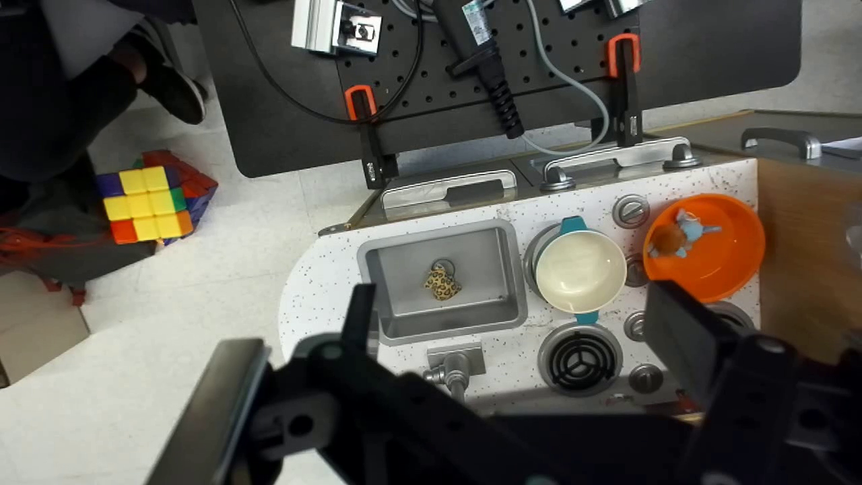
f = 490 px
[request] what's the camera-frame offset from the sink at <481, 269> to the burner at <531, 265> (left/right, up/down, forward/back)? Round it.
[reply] Right: 3 inches, up: 0 inches and back: 4 inches.
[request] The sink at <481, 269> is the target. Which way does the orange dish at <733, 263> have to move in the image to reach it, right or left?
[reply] Left.
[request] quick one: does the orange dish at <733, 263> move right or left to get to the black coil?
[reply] Left.
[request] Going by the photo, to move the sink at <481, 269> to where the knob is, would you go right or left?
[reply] Right.
